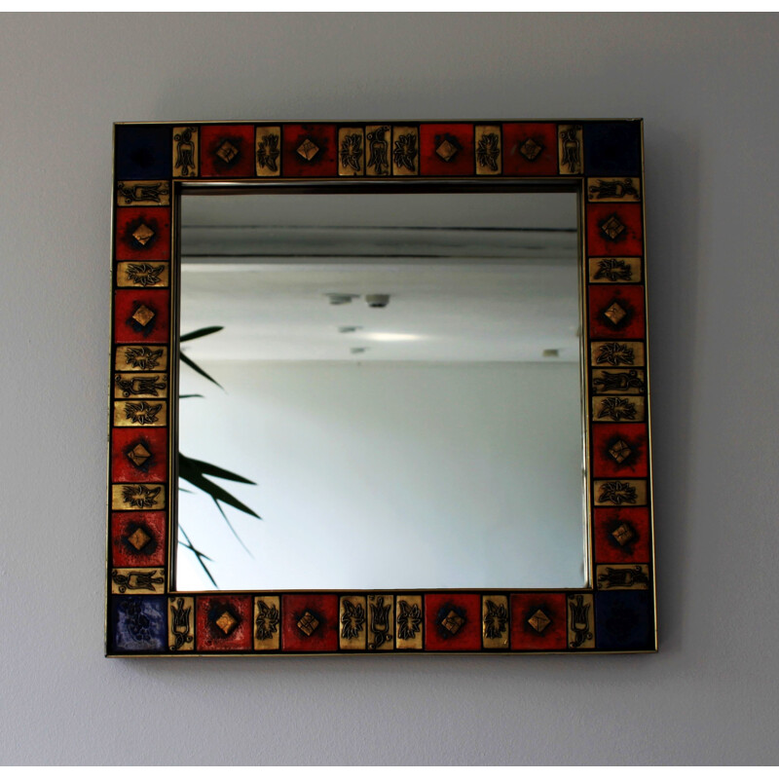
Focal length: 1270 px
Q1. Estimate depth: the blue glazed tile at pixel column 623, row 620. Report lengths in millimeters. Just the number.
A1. 1383

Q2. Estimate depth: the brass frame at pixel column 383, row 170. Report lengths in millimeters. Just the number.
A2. 1423

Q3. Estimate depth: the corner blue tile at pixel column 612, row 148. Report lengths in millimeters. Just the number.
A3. 1422

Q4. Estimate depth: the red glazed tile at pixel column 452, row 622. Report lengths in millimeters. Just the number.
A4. 1382

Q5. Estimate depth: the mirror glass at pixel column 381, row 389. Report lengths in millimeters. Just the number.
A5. 1414

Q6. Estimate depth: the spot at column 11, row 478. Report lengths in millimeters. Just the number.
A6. 1428

